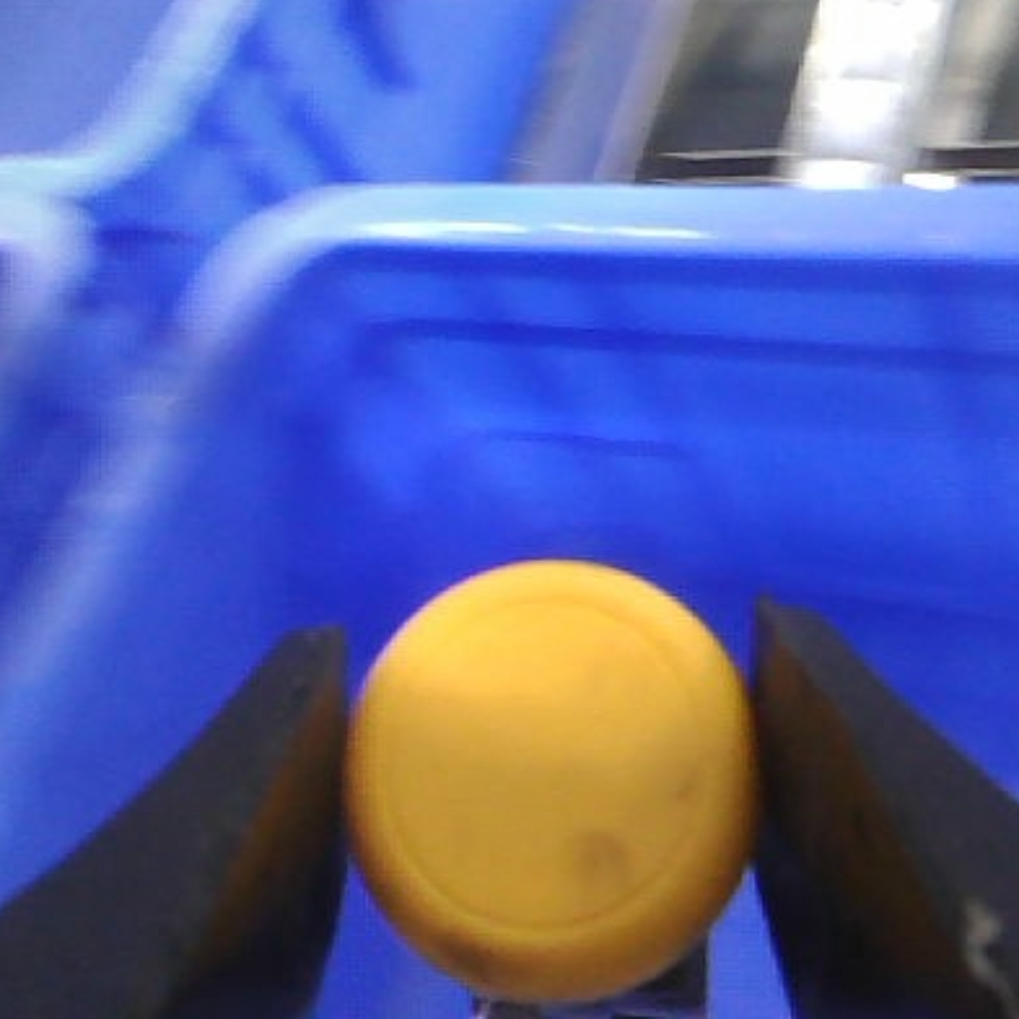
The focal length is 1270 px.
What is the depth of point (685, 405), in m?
0.261
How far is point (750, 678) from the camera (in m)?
0.112
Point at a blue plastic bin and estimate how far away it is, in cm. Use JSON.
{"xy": [1017, 429], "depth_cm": 23.1}
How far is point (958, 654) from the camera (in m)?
0.311
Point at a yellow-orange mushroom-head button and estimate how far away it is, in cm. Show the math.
Pixel: (550, 748)
Endpoints: (346, 781), (755, 781)
Apparent size = 755 - 346 = 409 px
Real size ≈ 3.3 cm
Depth = focal length * real size / apparent size = 1270 * 3.3 / 409 = 10.2 cm
